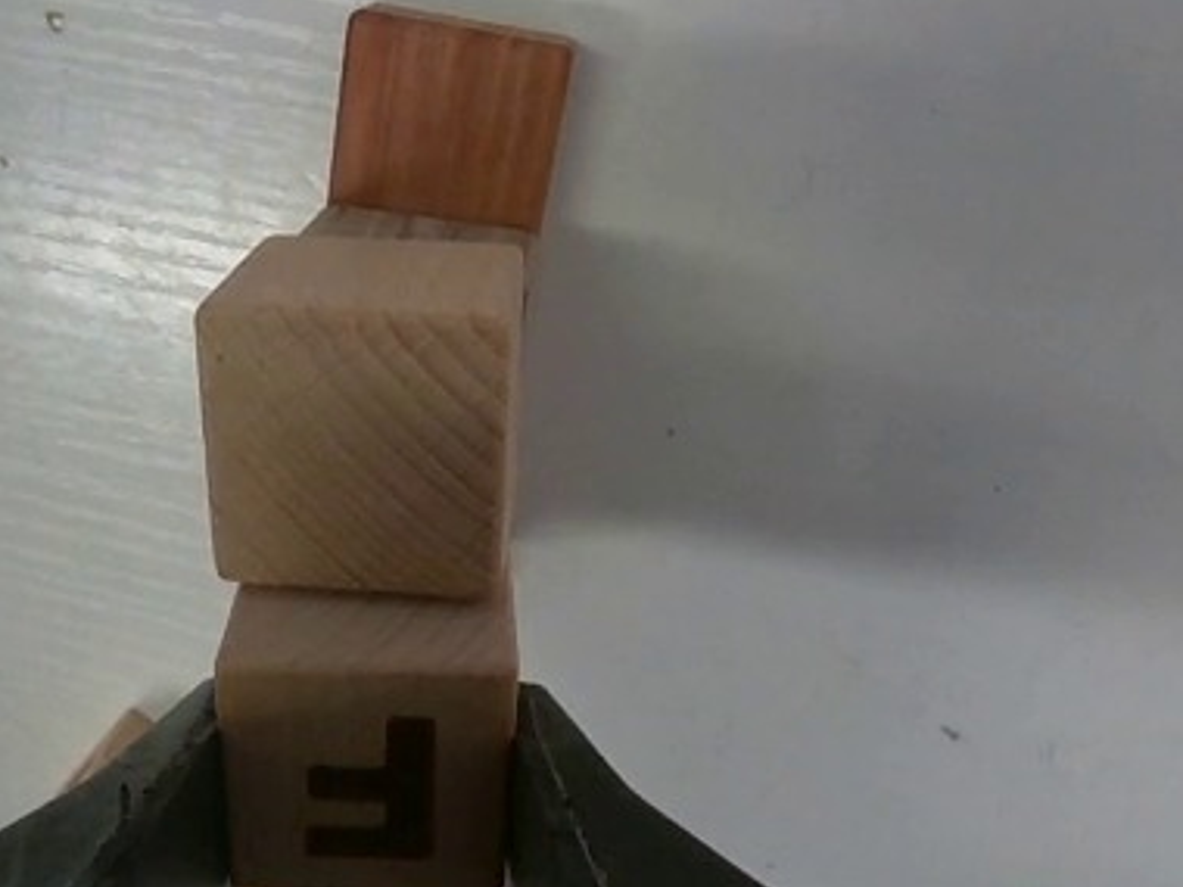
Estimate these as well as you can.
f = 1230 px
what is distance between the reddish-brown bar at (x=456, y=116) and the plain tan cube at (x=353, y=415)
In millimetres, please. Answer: 63
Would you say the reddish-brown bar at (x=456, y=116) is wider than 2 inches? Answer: no
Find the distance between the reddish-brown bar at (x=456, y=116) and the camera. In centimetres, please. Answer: 16.2
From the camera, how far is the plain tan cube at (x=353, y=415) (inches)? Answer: 4.7
